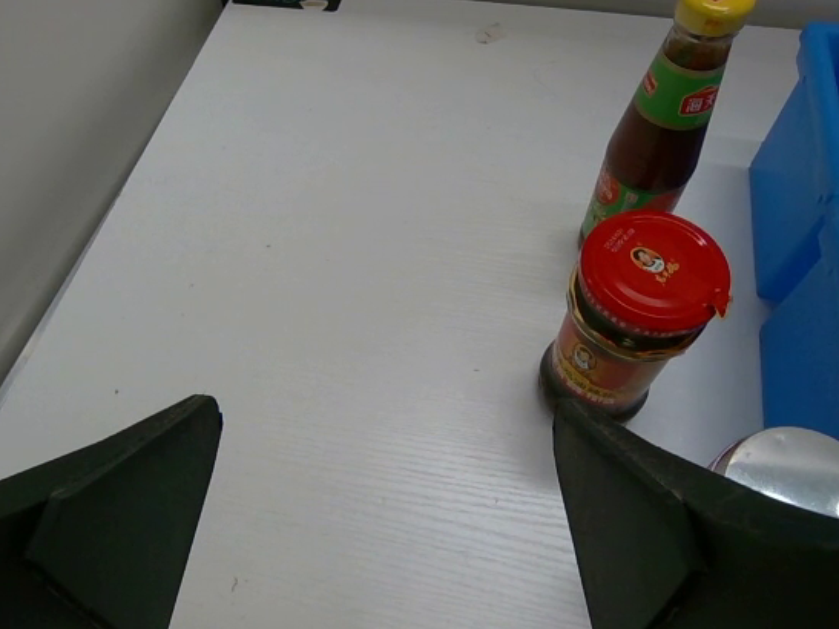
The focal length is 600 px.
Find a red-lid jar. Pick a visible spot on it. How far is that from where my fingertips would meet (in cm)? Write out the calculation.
Where the fingertips would meet: pixel (382, 411), depth ≈ 14.9 cm
Red-lid jar: pixel (649, 284), depth ≈ 26.1 cm
Forward = object depth − fingertip depth = 26.1 − 14.9 = 11.2 cm
Right of the fingertips ≈ 11.2 cm
Down from the fingertips ≈ -4.2 cm
Distance = √(forward² + right² + down²) = √(11.2² + 11.2² + (-4.2)²) = 16.4 cm
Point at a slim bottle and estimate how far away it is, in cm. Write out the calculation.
Position in the image: (655, 144)
Edges: (633, 97), (707, 124)
Size in the image = √((707 − 633)² + (124 − 97)²) = 79 px
Real size ≈ 4.1 cm
Distance from the camera = focal length × real size / size in the image = 600 × 4.1 / 79 = 31.1 cm
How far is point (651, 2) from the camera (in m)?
0.583
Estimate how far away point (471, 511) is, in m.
0.351
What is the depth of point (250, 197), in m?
0.477
